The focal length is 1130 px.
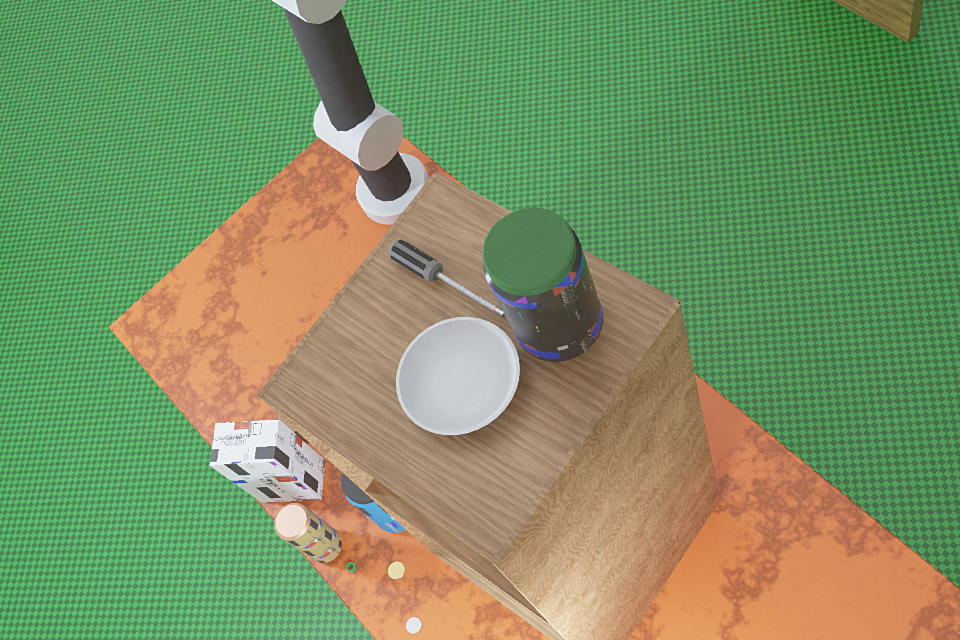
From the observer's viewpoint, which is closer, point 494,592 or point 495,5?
point 494,592

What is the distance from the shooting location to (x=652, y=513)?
1302 millimetres

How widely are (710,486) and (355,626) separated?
118.6 centimetres

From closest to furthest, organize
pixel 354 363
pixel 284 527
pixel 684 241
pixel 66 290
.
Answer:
1. pixel 354 363
2. pixel 284 527
3. pixel 684 241
4. pixel 66 290

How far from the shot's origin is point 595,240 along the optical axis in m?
2.69

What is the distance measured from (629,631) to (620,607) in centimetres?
12.0

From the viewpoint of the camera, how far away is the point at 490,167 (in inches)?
112.26

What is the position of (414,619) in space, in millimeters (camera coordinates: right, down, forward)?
(-92, 421, 1590)

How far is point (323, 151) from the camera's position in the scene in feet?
6.56

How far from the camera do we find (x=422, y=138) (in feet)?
9.66

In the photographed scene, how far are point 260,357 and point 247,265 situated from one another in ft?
0.59

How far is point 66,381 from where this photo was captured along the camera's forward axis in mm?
2885

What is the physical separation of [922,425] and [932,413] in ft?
0.11

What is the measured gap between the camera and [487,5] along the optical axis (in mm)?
3088

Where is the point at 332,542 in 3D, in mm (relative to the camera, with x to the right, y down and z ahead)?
(-212, 320, 1629)

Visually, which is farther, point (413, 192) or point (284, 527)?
point (413, 192)

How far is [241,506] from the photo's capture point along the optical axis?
8.559ft
